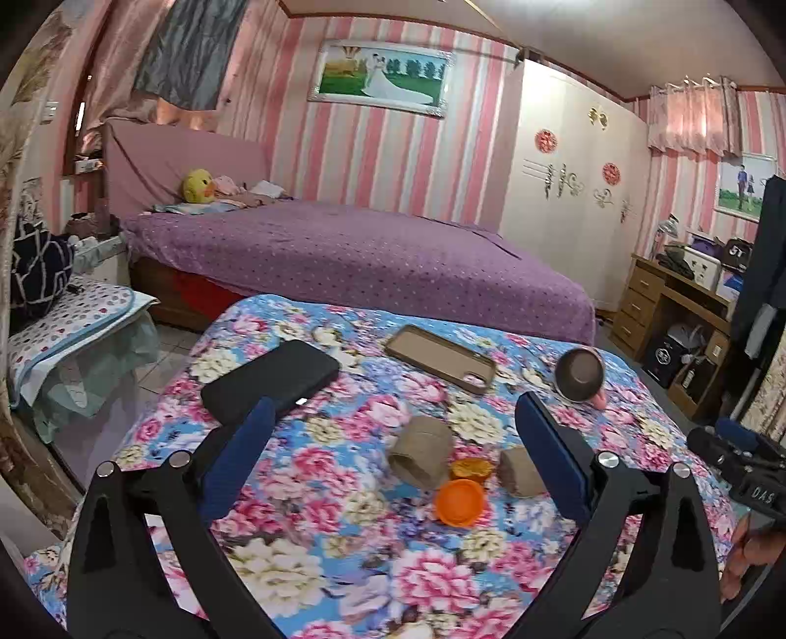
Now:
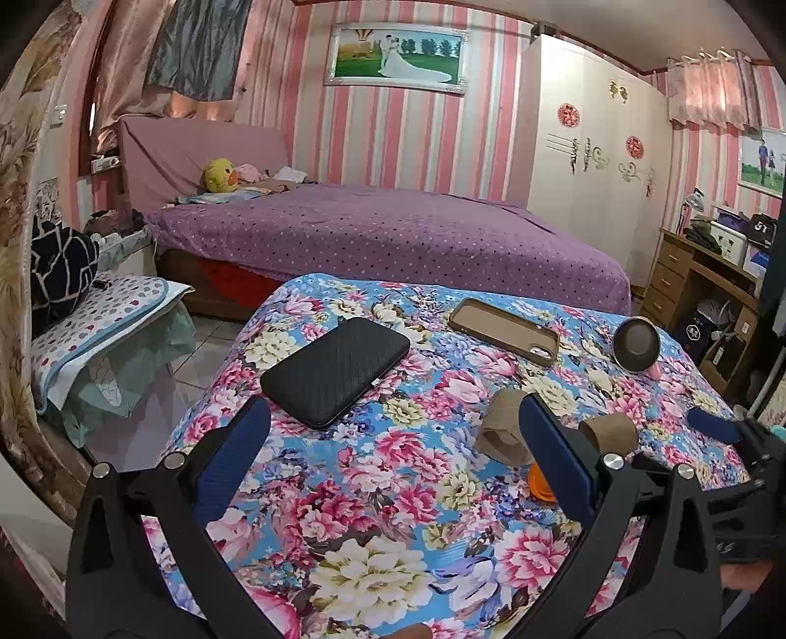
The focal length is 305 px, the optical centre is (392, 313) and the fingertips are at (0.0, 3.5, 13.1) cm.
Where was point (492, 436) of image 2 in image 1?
[404, 460]
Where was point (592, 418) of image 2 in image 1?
[516, 448]
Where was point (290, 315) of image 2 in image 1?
[237, 334]
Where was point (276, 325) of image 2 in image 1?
[223, 343]
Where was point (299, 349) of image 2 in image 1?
[239, 366]
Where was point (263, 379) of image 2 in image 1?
[203, 391]
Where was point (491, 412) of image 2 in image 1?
[401, 437]
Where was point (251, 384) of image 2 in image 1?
[193, 396]
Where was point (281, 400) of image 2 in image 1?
[215, 411]
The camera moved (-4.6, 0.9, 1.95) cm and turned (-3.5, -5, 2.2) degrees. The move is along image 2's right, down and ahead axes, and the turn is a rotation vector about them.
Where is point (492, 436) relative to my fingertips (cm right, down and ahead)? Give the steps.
In image 1: (404, 460)
Lens distortion: too large to triangulate
Depth ~ 21.7 cm
Right of the camera ~ 7.9 cm
Down from the camera ~ 9.8 cm
Offset = (right, down, depth) - fingertips = (7.9, 9.8, 21.7) - (0.0, 3.5, 13.1) = (7.9, 6.3, 8.6) cm
Between the fingers? no
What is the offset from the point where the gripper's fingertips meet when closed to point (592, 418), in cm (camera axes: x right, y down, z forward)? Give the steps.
In image 1: (516, 448)
Lens distortion: too large to triangulate
Depth ~ 22.6 cm
Right of the camera ~ 18.6 cm
Down from the camera ~ 9.8 cm
Offset = (right, down, depth) - fingertips = (18.6, 9.8, 22.6) - (0.0, 3.5, 13.1) = (18.6, 6.3, 9.5) cm
Between the fingers? no
